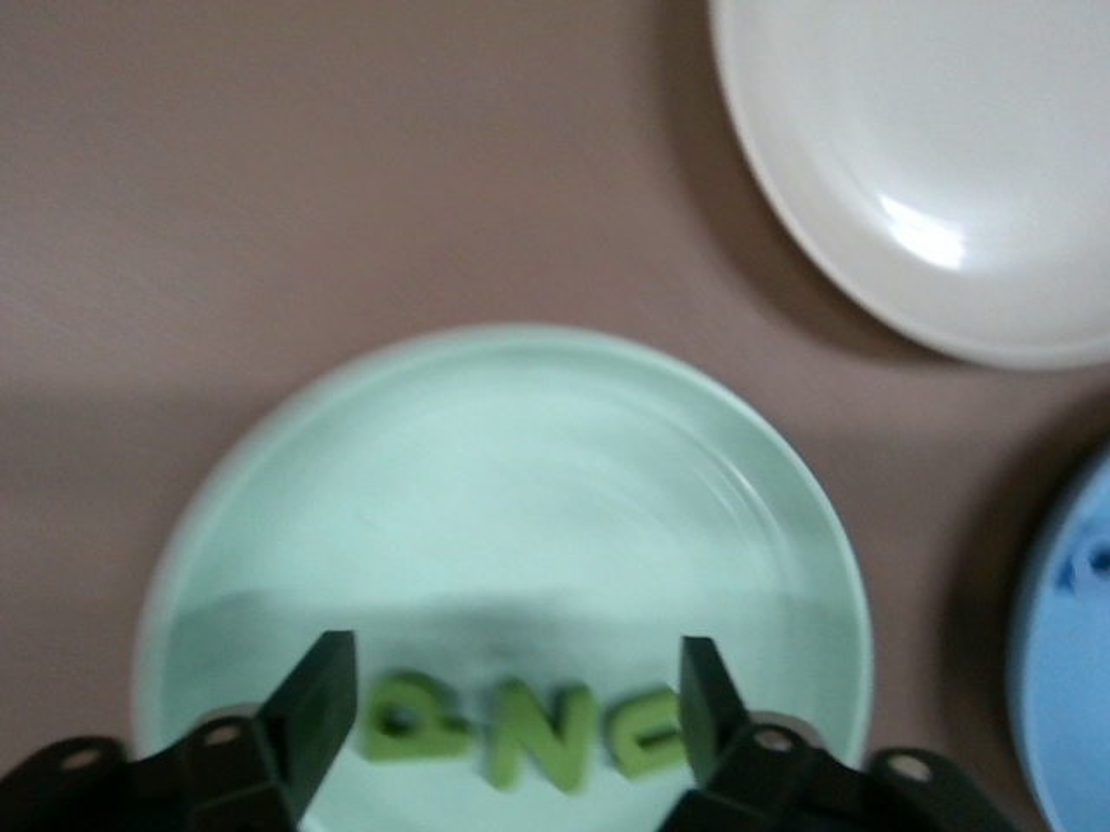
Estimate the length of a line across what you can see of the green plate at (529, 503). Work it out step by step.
Physical span ~ 19.7 cm
Edge pixels: (156, 578), (859, 578)
Span in pixels = 859 - 156 = 703 px
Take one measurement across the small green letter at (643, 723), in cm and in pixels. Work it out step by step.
Physical span ~ 2.2 cm
Edge pixels: (635, 699), (658, 768)
Span in pixels = sqrt((658 - 635)**2 + (768 - 699)**2) = 73 px
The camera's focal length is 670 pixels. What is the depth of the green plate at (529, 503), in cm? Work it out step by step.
Distance = focal length * physical span / span in pixels = 670 * 19.7 / 703 = 18.8 cm
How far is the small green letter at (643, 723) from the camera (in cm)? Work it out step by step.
Distance = focal length * physical span / span in pixels = 670 * 2.2 / 73 = 20.2 cm
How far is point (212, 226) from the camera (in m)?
0.184
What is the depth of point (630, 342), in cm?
20.0
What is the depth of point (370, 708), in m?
0.187
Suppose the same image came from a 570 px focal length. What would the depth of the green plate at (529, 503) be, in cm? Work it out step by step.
Distance = focal length * physical span / span in pixels = 570 * 19.7 / 703 = 16.0 cm
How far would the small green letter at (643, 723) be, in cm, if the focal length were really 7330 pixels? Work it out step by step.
Distance = focal length * physical span / span in pixels = 7330 * 2.2 / 73 = 220.9 cm
